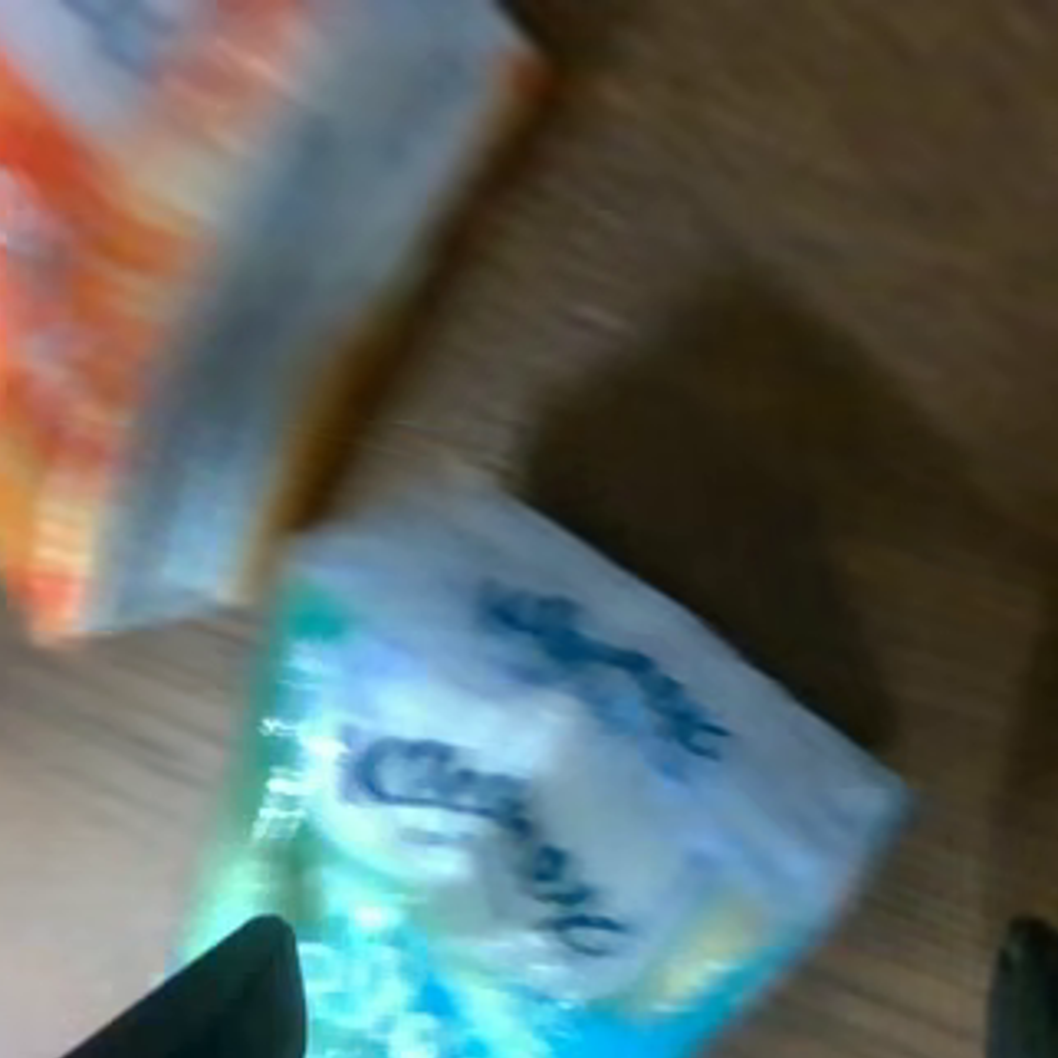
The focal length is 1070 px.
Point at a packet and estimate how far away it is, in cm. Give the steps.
Location: (553, 826)
Edge pixels: (259, 686), (707, 1041)
Size in pixels = sqrt((707 - 259)^2 + (1041 - 686)^2) = 572 px
Actual size: about 4.8 cm
Distance from the camera = focal length * actual size / size in pixels = 1070 * 4.8 / 572 = 9.0 cm
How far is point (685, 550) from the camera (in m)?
0.10
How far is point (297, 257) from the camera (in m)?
0.09
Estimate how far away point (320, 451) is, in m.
0.12
